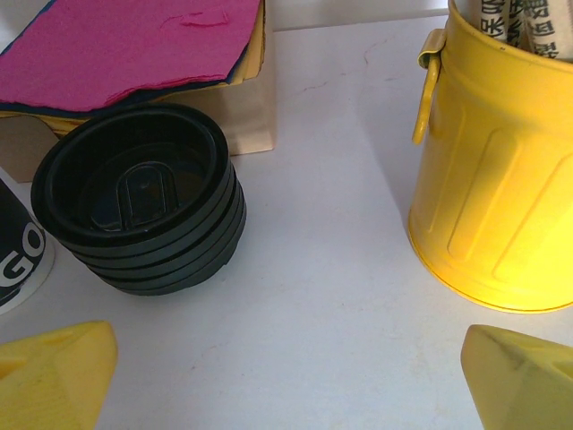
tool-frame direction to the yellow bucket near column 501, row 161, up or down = up
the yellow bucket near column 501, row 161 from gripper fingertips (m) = 0.09
